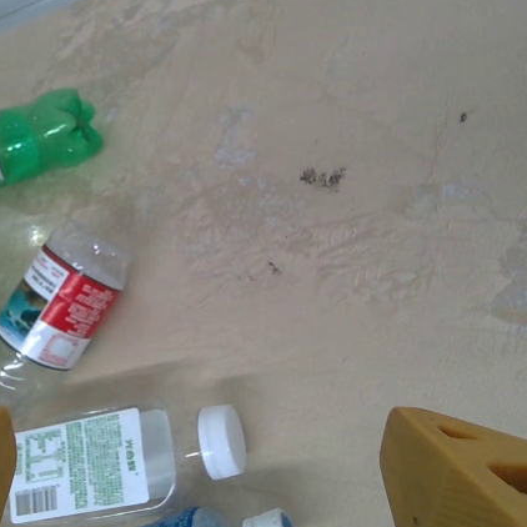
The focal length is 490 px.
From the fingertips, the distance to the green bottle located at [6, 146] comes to 35cm.
